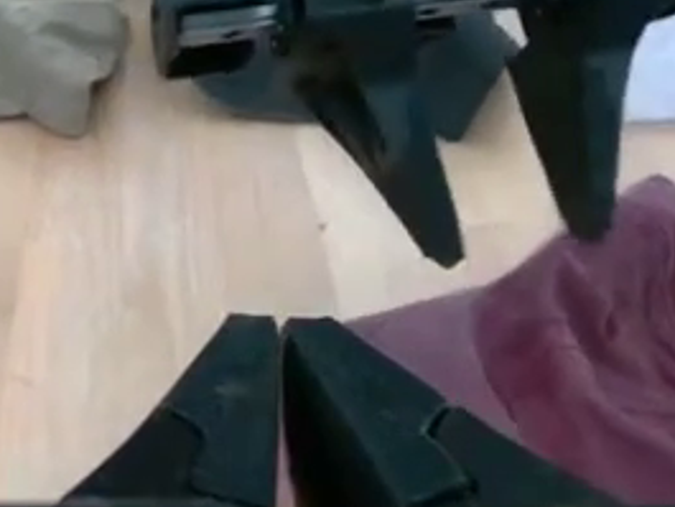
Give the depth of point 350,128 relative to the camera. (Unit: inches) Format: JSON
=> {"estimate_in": 10}
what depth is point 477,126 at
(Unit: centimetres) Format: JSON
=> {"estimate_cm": 46}
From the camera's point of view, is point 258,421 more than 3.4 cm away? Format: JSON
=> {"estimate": true}
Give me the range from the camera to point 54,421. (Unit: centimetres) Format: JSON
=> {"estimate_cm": 30}
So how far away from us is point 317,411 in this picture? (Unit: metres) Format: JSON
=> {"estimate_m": 0.08}
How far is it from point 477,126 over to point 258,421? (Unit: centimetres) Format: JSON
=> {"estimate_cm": 40}
